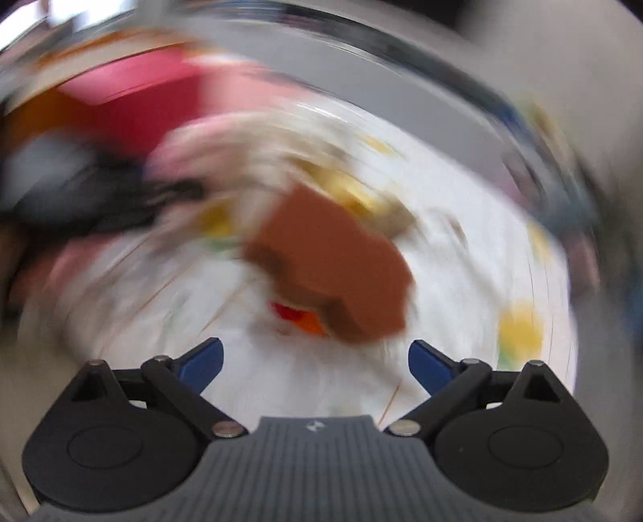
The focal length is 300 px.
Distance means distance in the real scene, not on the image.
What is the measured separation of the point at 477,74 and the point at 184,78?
179.8 cm

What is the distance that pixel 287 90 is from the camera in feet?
1.660

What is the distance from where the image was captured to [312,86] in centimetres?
164.1

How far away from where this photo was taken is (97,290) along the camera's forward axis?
0.206m

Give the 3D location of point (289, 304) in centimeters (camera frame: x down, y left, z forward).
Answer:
(2.2, 1.8, 18.9)

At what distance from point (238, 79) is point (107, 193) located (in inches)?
19.55

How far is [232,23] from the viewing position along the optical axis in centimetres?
153.1

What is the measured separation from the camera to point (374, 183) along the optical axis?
15.49 inches

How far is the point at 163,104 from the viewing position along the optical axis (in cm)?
21.9

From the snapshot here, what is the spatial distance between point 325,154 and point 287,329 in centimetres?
17.6

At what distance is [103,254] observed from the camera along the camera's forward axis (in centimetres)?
22.6

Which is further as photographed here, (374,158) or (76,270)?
(374,158)

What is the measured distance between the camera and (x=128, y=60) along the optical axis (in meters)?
0.224

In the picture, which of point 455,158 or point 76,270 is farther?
point 455,158

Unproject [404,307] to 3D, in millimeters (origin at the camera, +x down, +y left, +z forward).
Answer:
(26, -60, 204)

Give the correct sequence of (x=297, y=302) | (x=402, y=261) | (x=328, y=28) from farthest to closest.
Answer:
1. (x=328, y=28)
2. (x=402, y=261)
3. (x=297, y=302)

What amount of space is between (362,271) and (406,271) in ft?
0.158

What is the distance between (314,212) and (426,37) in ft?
6.079

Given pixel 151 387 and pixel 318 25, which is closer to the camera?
pixel 151 387

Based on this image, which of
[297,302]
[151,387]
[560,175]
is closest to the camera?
[151,387]

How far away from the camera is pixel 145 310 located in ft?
0.696

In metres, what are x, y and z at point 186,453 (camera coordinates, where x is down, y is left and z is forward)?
(0.036, 0.026, 0.047)

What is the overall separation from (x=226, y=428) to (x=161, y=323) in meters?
0.185
